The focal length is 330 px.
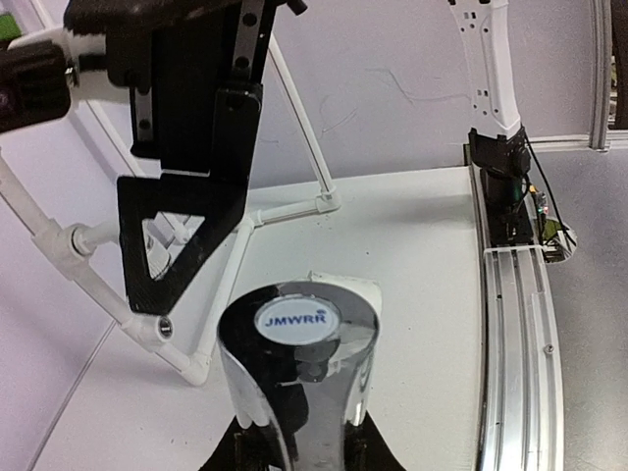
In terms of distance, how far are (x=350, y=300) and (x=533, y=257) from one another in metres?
0.472

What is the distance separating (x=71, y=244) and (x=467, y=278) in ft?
1.608

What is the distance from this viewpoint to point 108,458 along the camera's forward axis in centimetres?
38.5

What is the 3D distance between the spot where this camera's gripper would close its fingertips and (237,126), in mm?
110

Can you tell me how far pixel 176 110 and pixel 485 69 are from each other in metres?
0.383

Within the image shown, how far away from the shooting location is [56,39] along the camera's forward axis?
0.101 meters

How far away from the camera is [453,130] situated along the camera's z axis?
0.623 m

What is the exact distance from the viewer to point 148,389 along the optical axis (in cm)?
47.8

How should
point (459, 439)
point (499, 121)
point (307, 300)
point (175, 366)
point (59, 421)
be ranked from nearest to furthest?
point (307, 300) < point (459, 439) < point (499, 121) < point (175, 366) < point (59, 421)

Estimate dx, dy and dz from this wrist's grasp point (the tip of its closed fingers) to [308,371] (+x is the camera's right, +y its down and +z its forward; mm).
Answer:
(0, -29, -43)

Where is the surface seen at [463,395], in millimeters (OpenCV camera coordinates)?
(180, 189, 320)

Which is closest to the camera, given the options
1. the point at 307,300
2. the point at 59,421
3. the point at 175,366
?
the point at 307,300

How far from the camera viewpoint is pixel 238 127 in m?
0.138

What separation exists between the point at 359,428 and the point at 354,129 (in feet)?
2.257

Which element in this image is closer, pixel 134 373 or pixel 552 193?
pixel 552 193

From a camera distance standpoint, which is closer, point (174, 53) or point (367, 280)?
point (174, 53)

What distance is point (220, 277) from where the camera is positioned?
640mm

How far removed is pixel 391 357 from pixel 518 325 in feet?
0.553

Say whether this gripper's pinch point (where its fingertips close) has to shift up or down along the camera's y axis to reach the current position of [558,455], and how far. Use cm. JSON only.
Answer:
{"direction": "down", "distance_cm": 17.5}

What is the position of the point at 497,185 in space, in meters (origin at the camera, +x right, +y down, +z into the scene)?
(0.301, -0.068, 0.462)

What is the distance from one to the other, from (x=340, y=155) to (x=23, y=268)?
0.730m

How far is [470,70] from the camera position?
362mm

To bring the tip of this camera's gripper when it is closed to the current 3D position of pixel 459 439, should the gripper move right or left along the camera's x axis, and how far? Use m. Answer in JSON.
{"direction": "right", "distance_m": 0.165}

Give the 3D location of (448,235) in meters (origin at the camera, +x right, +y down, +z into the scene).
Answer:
(0.235, 0.010, 0.514)

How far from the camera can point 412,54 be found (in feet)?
1.806

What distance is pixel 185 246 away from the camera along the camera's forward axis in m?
0.130

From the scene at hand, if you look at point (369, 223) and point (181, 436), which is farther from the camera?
point (369, 223)
